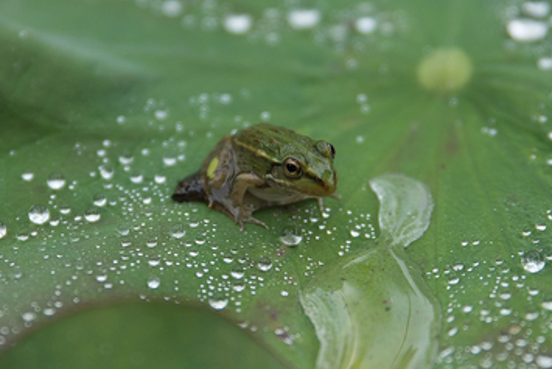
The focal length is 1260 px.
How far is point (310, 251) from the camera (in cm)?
20.2
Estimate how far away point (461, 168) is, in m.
0.210
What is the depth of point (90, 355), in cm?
18.3
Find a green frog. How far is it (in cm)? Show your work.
Position in the image: (260, 172)
Edge pixels: (174, 187), (333, 159)
Apparent size = √((333 − 174)² + (187 − 159)²) = 161 px
Physical size ≈ 2.6 cm
Distance from the camera = focal length × physical size ÷ apparent size = 1260 × 2.6 ÷ 161 = 20.3 cm
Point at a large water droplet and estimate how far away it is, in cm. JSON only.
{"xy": [378, 313], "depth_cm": 19.3}
